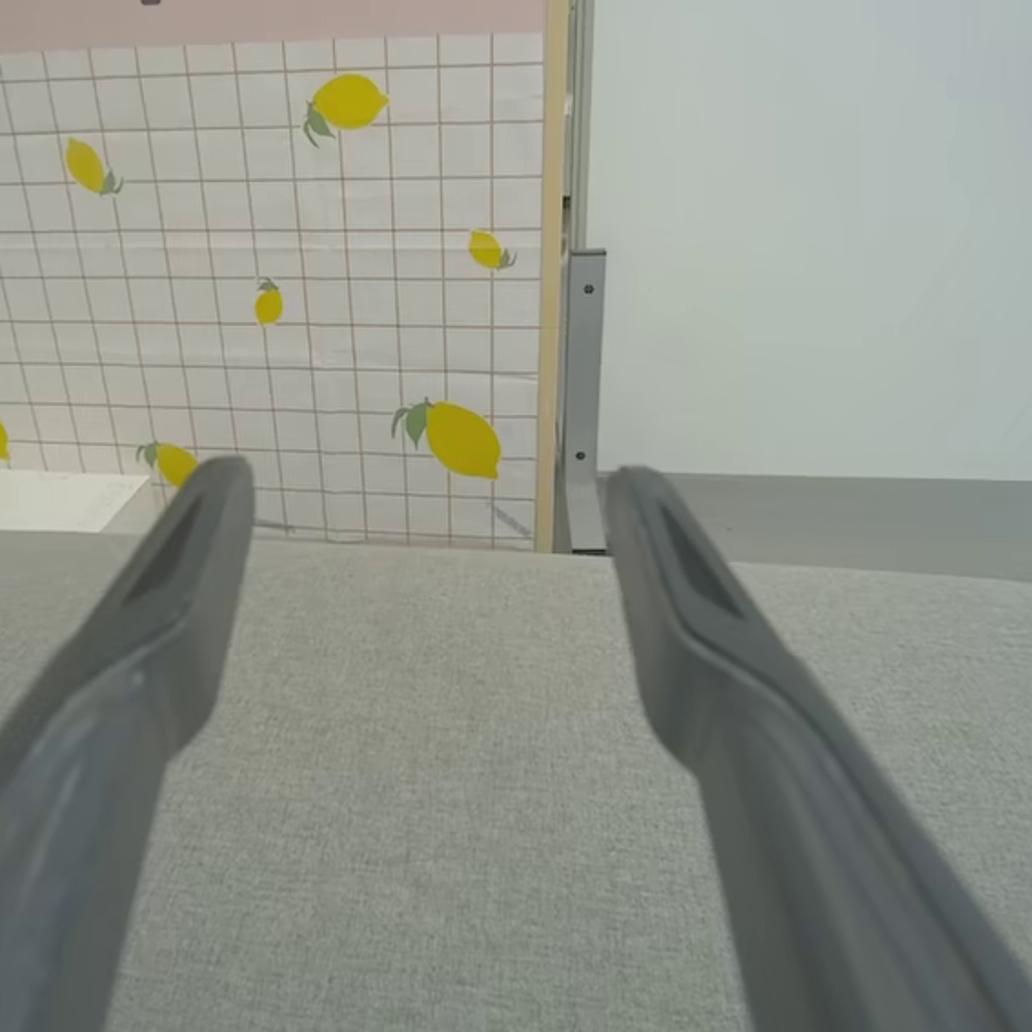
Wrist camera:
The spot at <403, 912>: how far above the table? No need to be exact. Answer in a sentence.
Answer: It's 0 centimetres up.
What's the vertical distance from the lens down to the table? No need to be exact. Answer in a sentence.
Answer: The camera is at 25 centimetres.
